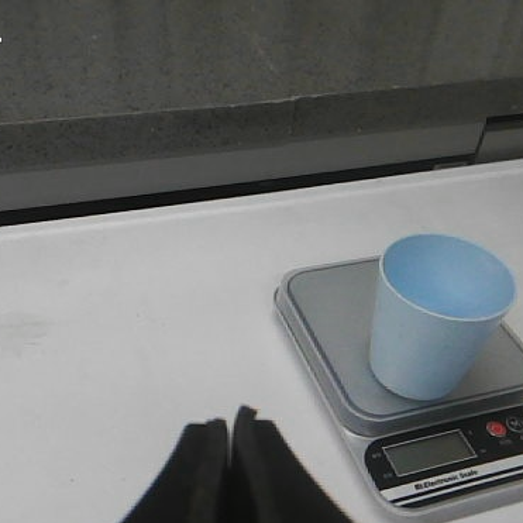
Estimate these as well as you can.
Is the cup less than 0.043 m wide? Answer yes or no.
No

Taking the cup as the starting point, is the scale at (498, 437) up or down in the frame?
Down

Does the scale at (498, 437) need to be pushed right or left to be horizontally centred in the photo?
Left

